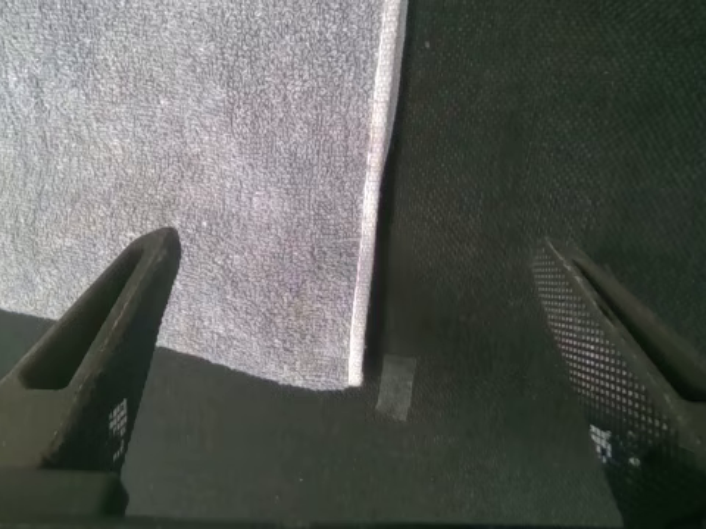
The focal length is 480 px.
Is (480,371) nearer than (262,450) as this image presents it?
Yes

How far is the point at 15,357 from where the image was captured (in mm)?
245

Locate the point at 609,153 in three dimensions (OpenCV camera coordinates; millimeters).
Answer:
(86, -37, 168)

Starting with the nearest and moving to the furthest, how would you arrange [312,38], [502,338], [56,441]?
[56,441] → [312,38] → [502,338]

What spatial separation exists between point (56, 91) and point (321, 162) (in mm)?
113

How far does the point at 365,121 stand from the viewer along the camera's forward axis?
172 millimetres

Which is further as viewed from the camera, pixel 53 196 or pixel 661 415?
pixel 53 196

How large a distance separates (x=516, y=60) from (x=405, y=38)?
0.04 m

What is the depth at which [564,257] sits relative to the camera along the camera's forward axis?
0.12 metres

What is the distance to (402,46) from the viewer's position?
166 millimetres

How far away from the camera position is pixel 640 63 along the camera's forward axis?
0.520ft

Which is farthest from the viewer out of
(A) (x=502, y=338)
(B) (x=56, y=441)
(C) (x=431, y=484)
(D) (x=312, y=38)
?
(C) (x=431, y=484)

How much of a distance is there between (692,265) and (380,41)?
0.13 meters

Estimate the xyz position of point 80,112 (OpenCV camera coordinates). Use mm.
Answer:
(-111, -62, 185)

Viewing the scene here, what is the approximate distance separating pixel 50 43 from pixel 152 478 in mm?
216

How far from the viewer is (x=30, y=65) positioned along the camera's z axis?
181 mm

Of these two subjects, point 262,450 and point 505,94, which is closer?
point 505,94

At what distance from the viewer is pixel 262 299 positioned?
0.653ft

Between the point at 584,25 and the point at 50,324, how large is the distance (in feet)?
0.87

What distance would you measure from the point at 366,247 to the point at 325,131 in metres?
0.05

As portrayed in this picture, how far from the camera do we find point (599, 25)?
6.20 inches

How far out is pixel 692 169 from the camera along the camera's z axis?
165mm

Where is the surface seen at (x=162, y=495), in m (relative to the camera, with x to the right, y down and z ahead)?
(-0.105, 0.127, 0.252)
